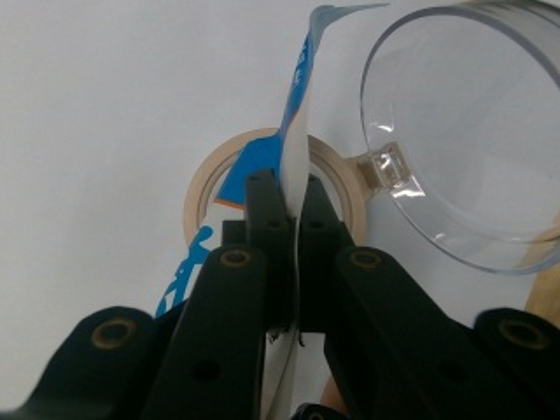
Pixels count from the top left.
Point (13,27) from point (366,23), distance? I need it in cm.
~24.0 cm
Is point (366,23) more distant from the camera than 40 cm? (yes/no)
no
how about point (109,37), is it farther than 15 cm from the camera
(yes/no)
yes
